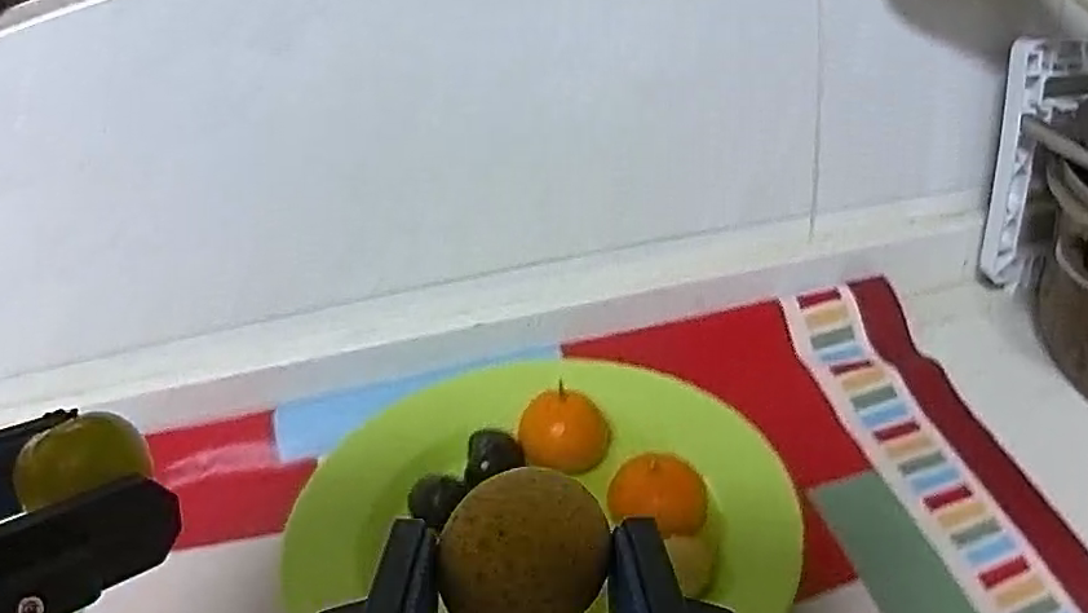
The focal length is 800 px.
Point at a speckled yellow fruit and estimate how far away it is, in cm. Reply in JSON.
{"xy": [527, 537], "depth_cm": 11.1}
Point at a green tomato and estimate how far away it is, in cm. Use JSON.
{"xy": [91, 450], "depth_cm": 13.3}
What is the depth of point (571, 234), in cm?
41.3
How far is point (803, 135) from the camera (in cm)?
40.5
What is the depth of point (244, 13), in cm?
32.1
